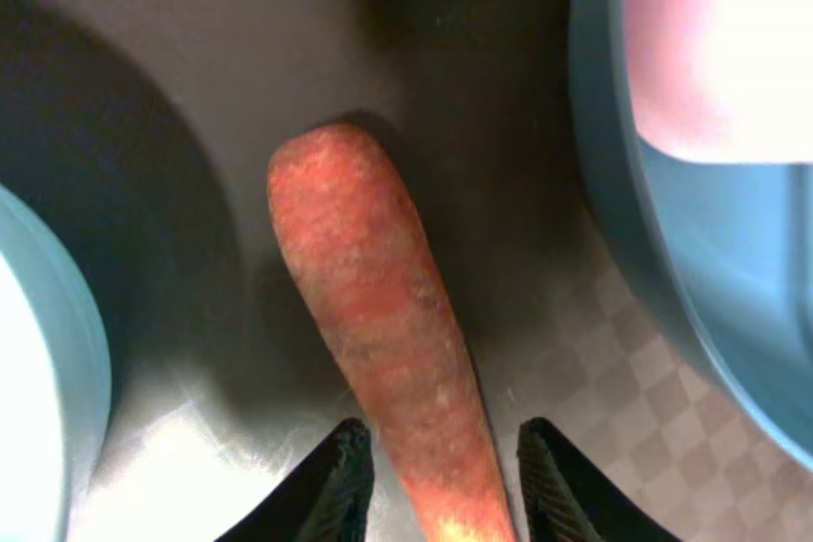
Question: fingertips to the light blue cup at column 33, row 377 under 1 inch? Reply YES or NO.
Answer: NO.

